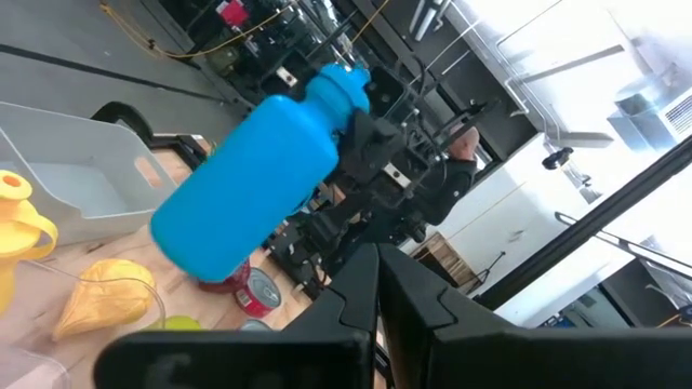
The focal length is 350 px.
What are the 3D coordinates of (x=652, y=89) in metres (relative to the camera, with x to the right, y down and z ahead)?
(2.198, -0.788, 2.504)

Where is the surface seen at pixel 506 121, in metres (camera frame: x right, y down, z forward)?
(2.180, -1.055, 4.803)

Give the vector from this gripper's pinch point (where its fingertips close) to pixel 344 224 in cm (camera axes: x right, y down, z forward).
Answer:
(-1.9, 3.9, 66.8)

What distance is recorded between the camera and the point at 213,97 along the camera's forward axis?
4.42 meters

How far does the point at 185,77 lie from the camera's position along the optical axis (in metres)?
4.10

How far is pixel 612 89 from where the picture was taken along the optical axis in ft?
10.45

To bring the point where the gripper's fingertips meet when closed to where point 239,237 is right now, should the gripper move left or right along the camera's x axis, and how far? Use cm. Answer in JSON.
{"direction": "left", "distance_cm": 8.4}

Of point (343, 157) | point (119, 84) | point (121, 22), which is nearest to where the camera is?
point (343, 157)

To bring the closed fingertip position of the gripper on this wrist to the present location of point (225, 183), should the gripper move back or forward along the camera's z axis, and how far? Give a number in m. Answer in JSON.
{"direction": "forward", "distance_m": 0.121}

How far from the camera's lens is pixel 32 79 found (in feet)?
6.43

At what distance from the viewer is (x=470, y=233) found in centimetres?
494.2

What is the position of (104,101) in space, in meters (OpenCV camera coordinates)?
(-1.688, -0.673, 2.401)

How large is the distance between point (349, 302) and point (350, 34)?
493.7cm

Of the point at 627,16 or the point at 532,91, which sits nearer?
the point at 627,16

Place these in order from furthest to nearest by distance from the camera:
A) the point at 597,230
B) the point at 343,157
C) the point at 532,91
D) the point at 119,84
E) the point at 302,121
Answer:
the point at 532,91, the point at 119,84, the point at 597,230, the point at 343,157, the point at 302,121

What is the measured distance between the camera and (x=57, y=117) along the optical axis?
16.03 inches

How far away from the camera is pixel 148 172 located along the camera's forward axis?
0.52m

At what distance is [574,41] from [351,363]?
4027mm

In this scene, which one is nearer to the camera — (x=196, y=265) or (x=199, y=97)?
(x=196, y=265)

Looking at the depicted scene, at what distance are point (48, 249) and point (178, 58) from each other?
190.64 inches

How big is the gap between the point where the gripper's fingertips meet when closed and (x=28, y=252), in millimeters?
178

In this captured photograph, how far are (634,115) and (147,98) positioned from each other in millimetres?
3876

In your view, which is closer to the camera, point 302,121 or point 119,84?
point 302,121

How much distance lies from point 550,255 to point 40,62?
2.86 m

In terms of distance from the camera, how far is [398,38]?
15.006 feet

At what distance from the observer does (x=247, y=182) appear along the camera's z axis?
229 mm

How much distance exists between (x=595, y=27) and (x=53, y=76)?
3985mm
